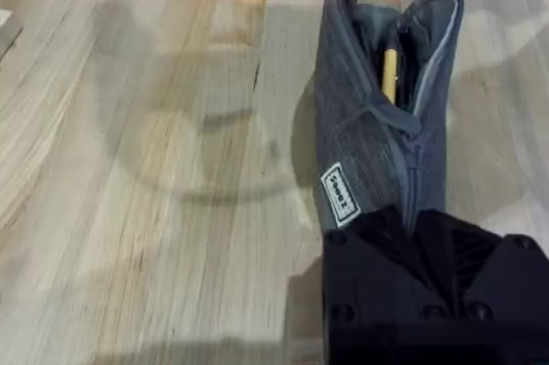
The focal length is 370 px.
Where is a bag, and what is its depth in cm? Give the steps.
Location: (381, 138)
Edge pixels: (317, 115), (445, 115)
Size in pixels = 445 - 317 = 128 px
Actual size ≈ 7.2 cm
Distance from the camera = focal length * actual size / size in pixels = 370 * 7.2 / 128 = 20.8 cm
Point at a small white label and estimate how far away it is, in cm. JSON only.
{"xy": [346, 210], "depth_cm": 23.0}
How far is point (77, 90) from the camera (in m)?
0.290
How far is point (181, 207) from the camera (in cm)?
26.0
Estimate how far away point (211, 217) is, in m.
0.259
